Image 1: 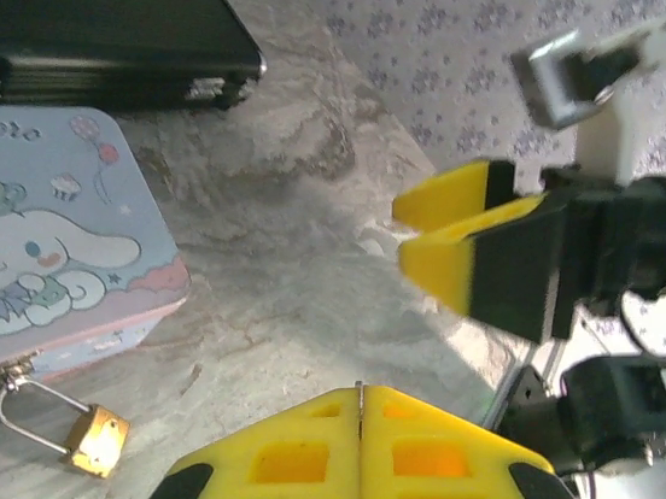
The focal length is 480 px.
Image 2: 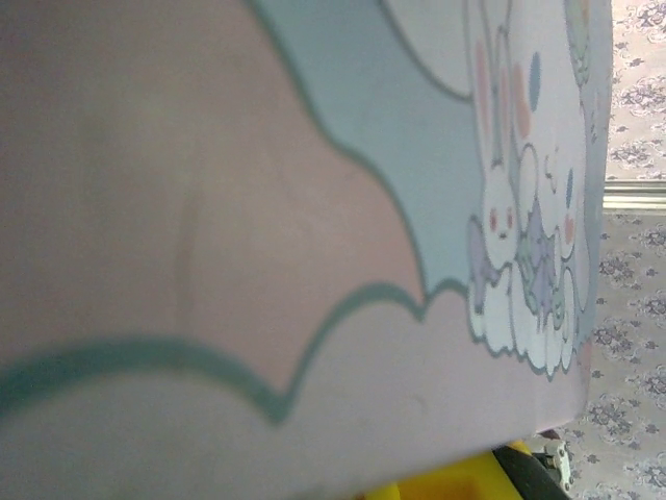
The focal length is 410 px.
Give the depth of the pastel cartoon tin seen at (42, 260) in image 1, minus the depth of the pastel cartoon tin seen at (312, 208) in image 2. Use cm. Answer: 16.9 centimeters
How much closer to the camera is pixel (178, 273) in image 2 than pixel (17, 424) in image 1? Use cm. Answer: 20.5 centimeters
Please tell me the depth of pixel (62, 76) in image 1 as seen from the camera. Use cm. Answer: around 30.9 centimeters
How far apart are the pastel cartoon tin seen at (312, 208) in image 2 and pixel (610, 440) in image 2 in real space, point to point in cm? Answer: around 68.3 centimeters
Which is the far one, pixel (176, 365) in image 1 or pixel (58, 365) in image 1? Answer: pixel (176, 365) in image 1
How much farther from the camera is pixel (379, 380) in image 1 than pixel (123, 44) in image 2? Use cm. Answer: 36.9 centimeters
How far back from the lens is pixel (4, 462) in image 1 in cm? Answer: around 23.7 centimeters
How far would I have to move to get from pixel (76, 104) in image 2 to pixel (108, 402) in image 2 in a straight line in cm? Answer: around 2.8 centimeters
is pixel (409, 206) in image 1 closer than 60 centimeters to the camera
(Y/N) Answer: Y
